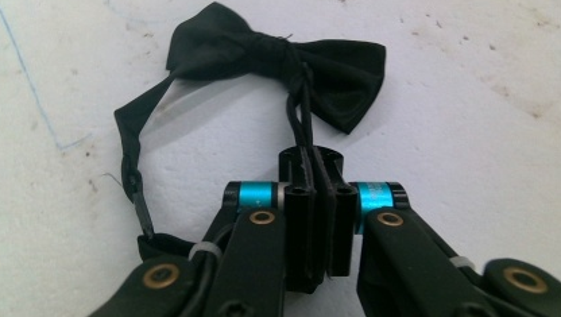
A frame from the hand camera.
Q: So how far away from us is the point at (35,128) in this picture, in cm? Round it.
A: 12 centimeters
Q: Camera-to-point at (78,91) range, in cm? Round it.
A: 13 centimeters
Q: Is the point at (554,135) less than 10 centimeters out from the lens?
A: no
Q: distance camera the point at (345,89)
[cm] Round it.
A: 13 centimeters
